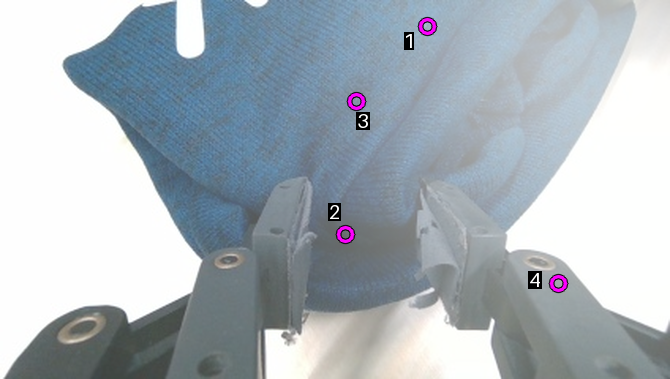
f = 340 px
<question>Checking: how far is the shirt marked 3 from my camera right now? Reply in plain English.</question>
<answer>Roughly 13.3 centimetres.</answer>
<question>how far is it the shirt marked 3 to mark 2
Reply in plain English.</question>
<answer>They're about 5.4 centimetres apart.</answer>
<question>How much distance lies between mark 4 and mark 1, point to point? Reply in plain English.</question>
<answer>The distance is about 11.0 centimetres.</answer>
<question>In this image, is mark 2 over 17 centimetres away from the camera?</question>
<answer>No</answer>
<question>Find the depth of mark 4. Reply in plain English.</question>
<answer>It's 6.3 centimetres away.</answer>
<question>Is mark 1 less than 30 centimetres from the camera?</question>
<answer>Yes</answer>
